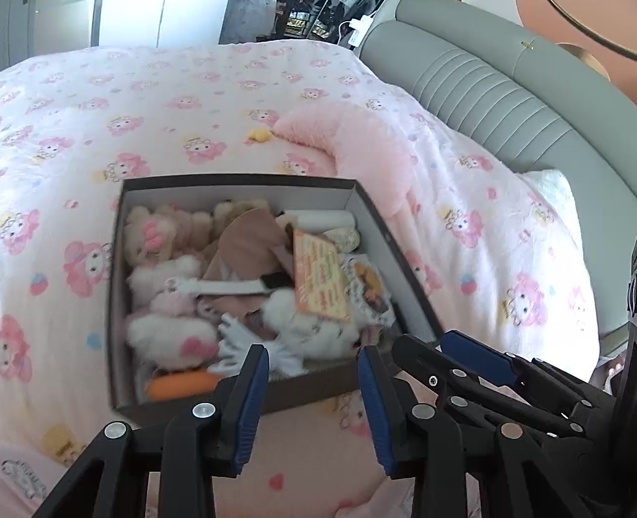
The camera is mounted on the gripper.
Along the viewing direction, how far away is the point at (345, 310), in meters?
0.277 meters

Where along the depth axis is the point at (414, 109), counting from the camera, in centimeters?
77.2 centimeters

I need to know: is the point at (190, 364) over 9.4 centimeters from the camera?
Yes

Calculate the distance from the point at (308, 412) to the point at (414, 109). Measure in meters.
0.818 meters

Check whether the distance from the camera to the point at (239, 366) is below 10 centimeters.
No

